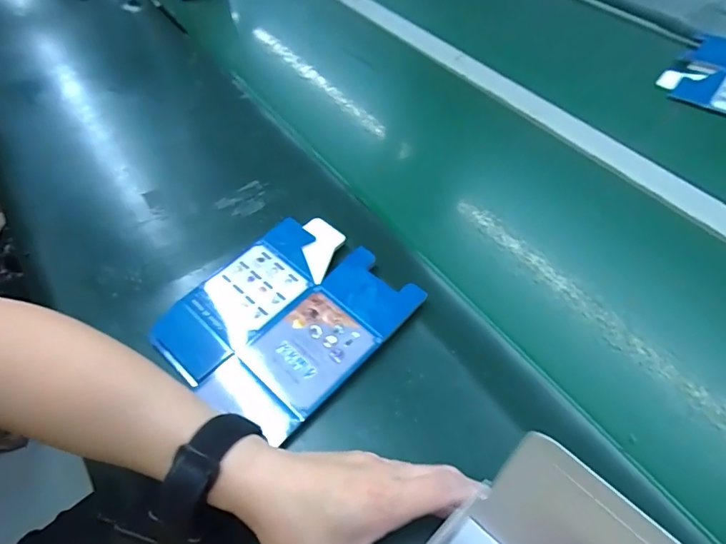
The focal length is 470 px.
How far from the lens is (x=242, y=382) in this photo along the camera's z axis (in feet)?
1.206

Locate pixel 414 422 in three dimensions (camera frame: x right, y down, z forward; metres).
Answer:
(0.039, 0.115, 0.359)

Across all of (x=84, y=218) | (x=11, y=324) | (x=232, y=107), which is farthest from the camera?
(x=232, y=107)

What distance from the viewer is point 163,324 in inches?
15.82

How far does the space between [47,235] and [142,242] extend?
117 mm

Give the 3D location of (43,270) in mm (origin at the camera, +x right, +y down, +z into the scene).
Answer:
(-305, -2, 453)

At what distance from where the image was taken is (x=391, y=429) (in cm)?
35.3

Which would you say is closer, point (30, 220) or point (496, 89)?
point (30, 220)

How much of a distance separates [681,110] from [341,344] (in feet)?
1.662

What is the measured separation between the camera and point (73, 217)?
0.515 metres

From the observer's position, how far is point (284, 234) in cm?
45.2

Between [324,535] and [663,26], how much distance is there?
0.753 m

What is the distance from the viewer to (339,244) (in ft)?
1.460

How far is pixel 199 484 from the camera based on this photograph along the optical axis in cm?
24.9

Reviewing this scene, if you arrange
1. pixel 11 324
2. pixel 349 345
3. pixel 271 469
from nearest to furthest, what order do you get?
pixel 271 469 < pixel 11 324 < pixel 349 345

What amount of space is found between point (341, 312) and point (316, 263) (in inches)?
2.36

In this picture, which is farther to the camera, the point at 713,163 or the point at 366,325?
the point at 713,163

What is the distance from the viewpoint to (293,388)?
36.5cm

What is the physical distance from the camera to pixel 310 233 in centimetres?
45.1

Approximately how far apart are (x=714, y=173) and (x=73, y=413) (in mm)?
621

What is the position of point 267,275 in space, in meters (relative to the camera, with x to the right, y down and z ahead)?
(-0.086, 0.003, 0.428)

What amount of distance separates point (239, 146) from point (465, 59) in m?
0.324

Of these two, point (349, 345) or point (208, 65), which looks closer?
point (349, 345)
